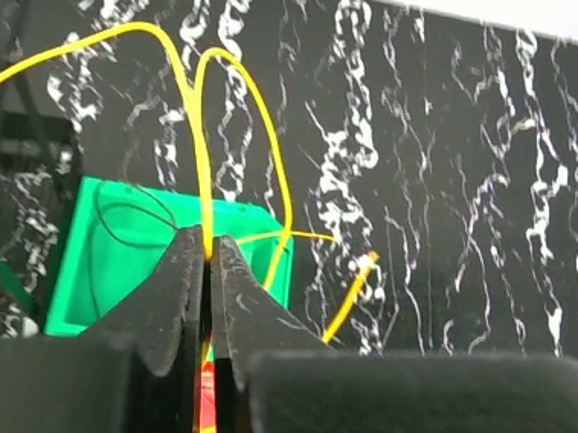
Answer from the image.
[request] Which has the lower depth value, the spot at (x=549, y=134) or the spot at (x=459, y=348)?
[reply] The spot at (x=459, y=348)
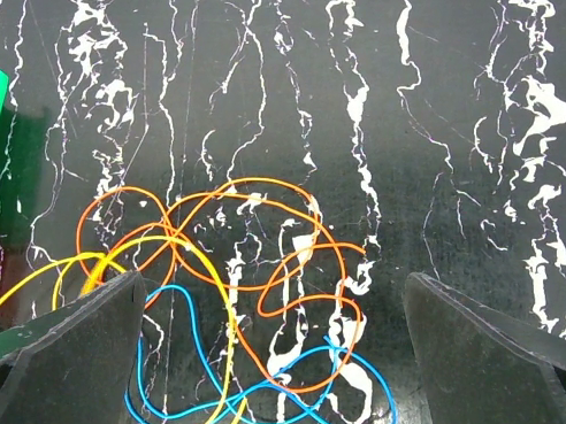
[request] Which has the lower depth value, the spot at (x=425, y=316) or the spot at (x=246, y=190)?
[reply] The spot at (x=425, y=316)
